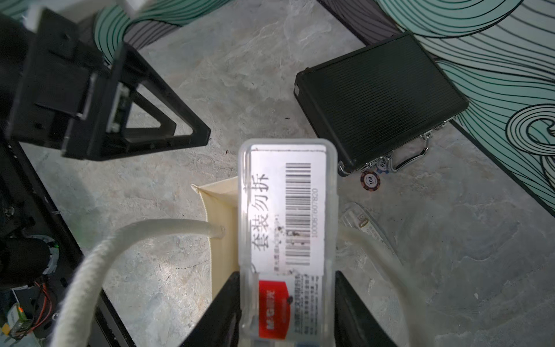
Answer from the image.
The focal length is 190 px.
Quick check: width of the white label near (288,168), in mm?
Somewhere near 32 millimetres.
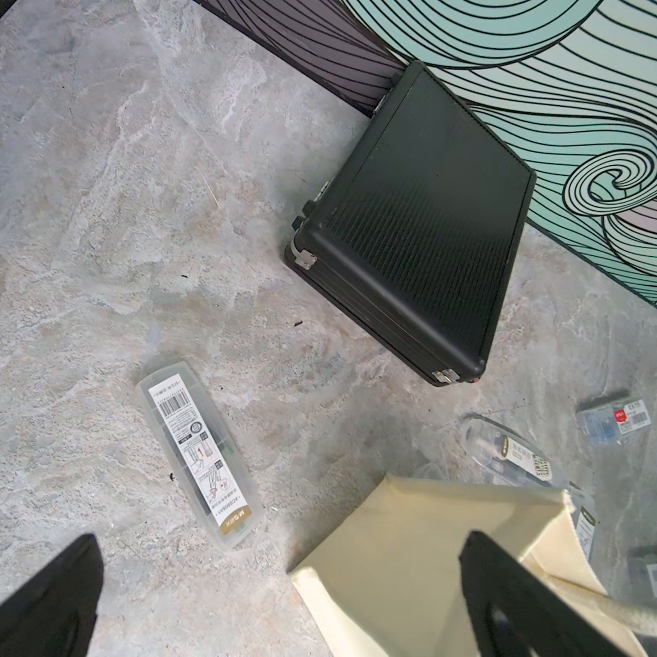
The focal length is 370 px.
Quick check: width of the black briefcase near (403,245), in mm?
Somewhere near 202 millimetres.
